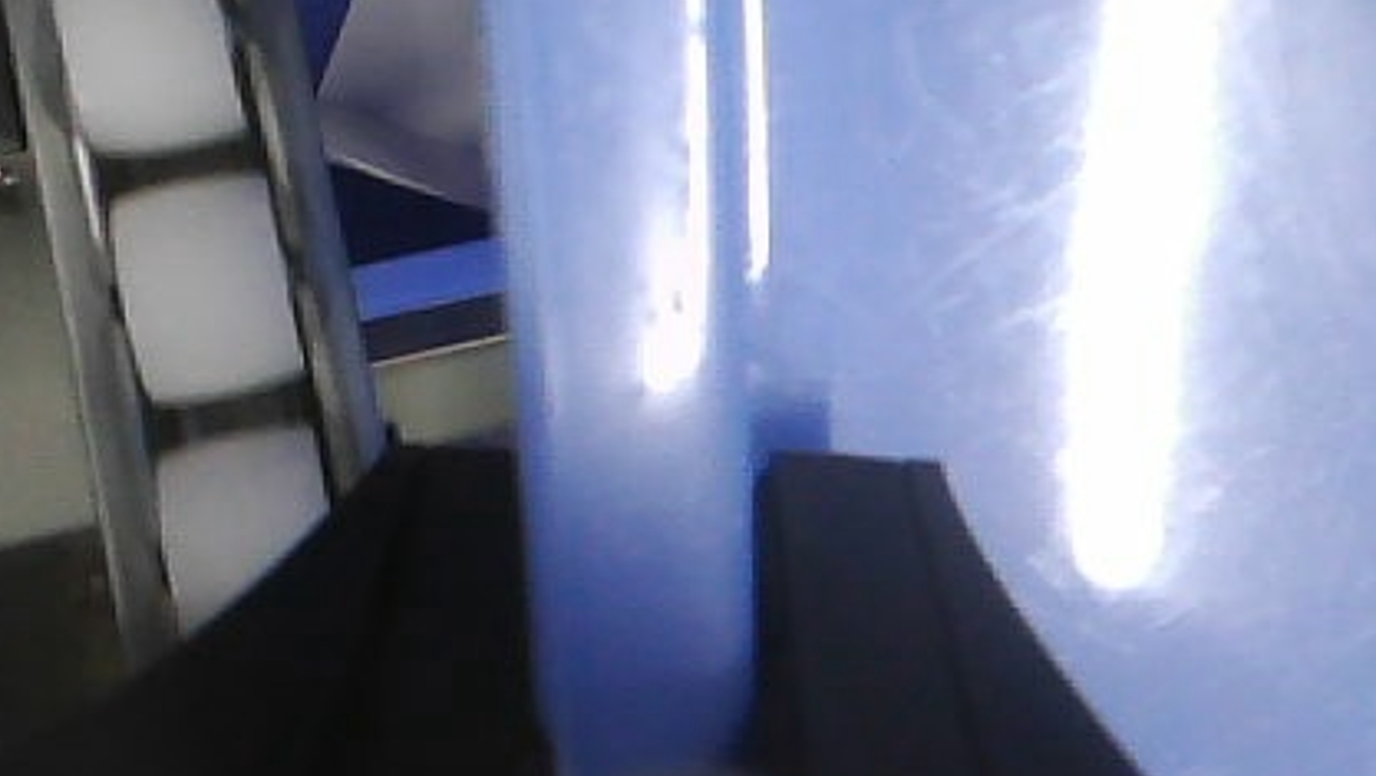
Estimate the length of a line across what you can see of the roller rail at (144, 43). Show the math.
Physical size ≈ 3.6 cm
Edge pixels: (22, 68), (291, 15)
Size in pixels = sqrt((291 - 22)^2 + (68 - 15)^2) = 274 px
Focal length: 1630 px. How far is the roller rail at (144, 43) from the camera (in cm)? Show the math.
Depth = focal length * physical size / size in pixels = 1630 * 3.6 / 274 = 21.4 cm
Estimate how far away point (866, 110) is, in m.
0.138
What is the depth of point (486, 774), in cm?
7.9
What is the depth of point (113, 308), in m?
0.221
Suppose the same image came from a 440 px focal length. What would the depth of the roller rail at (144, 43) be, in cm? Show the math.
Depth = focal length * physical size / size in pixels = 440 * 3.6 / 274 = 5.8 cm
